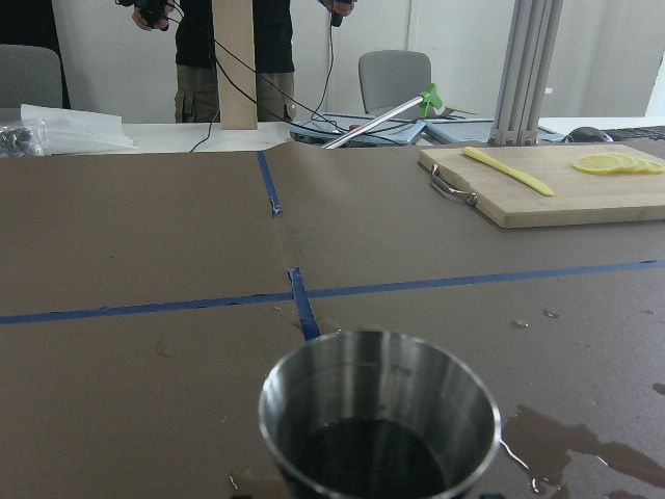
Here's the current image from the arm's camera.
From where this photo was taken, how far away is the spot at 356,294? 359 mm
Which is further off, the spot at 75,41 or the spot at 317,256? The spot at 75,41
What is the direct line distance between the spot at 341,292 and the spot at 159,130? 1058 mm
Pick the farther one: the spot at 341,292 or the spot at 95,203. The spot at 95,203
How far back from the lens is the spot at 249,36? 1172 mm
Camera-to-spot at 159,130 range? 1251 mm
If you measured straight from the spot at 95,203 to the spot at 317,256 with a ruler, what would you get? 261 mm
